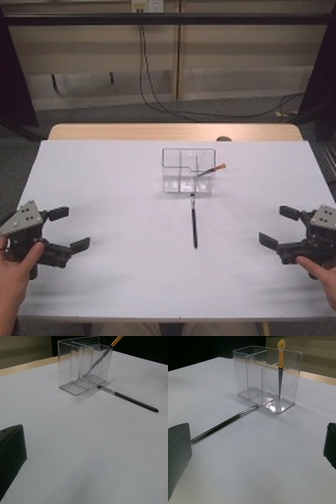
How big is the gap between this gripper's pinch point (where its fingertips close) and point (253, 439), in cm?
12.8

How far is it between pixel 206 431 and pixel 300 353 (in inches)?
8.10

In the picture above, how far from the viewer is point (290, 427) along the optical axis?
259mm

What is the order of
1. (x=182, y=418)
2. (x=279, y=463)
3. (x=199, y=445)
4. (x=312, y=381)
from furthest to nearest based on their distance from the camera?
(x=312, y=381)
(x=182, y=418)
(x=199, y=445)
(x=279, y=463)

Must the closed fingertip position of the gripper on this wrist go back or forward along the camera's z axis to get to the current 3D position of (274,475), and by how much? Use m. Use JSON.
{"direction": "forward", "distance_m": 0.073}

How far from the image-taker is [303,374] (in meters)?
0.51

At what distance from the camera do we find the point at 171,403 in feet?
1.14

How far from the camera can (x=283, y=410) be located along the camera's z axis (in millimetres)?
294

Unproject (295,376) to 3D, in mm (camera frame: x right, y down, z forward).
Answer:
(76, -77, 273)

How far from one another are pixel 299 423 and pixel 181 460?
0.23 m

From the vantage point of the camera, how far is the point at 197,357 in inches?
42.19

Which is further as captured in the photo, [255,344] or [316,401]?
[255,344]

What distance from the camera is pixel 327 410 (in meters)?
0.29

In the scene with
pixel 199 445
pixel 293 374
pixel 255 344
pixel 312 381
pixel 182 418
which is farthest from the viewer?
pixel 255 344

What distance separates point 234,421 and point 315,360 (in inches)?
57.22

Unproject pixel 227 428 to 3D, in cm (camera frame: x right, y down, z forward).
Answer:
(-4.4, 1.4, 26.5)

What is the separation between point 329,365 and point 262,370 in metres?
1.38

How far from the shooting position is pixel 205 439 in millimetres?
241

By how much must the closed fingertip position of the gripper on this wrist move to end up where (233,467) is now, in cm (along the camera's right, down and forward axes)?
(-2.7, 5.5, 8.5)

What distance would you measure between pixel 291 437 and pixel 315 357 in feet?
4.79

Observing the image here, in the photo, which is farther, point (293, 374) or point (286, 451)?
point (293, 374)

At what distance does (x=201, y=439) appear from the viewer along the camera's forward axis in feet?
0.79

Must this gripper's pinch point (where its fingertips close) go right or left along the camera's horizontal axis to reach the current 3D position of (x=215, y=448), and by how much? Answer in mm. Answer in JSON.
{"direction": "left", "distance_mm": 58}

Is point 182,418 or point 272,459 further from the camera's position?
point 182,418

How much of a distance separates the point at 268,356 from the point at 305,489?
0.25 meters

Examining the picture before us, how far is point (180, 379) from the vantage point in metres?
0.47

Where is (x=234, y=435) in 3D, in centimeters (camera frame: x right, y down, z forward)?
(-3.0, 2.5, 24.9)
